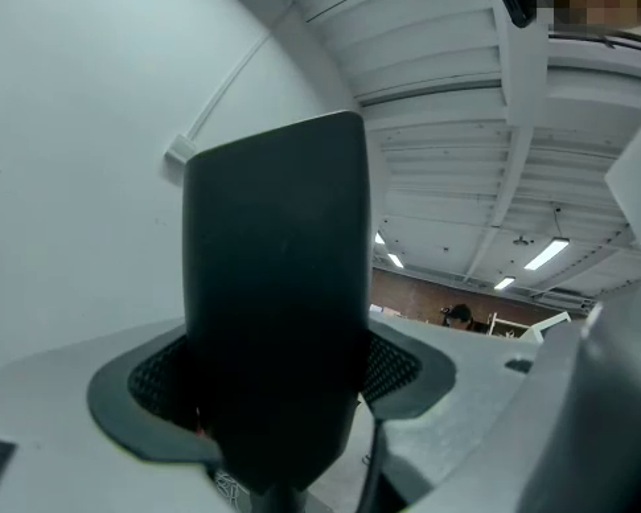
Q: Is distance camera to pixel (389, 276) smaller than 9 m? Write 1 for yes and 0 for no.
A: 1
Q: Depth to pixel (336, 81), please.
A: 1.206 m.
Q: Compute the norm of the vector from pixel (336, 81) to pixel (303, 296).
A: 1.770 m.
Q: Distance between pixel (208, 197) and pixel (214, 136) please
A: 0.816 m.
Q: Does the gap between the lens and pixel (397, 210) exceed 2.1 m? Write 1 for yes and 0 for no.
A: 1
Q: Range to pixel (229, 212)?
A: 0.072 m.
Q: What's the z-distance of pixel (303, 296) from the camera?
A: 0.079 m.
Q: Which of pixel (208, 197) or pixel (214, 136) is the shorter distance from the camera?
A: Pixel (208, 197).
